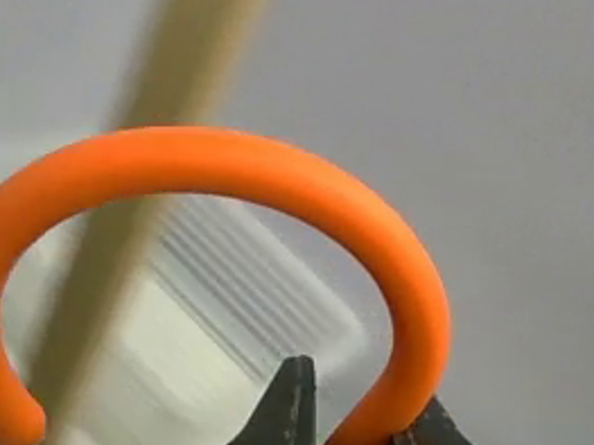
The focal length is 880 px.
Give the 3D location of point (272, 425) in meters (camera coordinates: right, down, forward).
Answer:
(-0.003, 0.025, 0.109)

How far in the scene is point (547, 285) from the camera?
2.489 feet

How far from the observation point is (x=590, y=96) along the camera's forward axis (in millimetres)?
704

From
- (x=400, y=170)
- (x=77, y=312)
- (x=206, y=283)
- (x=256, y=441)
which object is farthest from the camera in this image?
(x=206, y=283)

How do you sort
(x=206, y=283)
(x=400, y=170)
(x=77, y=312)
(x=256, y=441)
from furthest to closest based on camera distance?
(x=206, y=283), (x=400, y=170), (x=77, y=312), (x=256, y=441)

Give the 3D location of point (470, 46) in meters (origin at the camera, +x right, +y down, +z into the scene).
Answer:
(0.151, -0.152, 0.760)

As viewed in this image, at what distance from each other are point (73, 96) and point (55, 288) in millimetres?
409

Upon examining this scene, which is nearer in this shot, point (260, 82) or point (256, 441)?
point (256, 441)

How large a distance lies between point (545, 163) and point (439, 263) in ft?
0.473

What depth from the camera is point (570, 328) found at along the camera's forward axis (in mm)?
755

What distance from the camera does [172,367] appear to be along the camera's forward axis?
860 millimetres

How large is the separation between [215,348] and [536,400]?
32.6 centimetres

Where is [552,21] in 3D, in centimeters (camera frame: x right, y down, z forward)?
(20.9, -16.4, 71.1)

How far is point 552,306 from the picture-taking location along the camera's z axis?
760mm

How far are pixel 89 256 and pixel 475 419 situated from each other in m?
0.460

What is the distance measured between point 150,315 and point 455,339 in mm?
308

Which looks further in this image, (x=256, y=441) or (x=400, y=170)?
(x=400, y=170)

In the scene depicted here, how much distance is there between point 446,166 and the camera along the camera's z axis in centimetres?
79.8

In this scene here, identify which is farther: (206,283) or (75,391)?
(206,283)

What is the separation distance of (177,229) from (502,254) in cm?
36.7

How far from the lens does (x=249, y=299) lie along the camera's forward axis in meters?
0.928

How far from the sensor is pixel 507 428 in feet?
2.671

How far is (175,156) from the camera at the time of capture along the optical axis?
3.61 inches
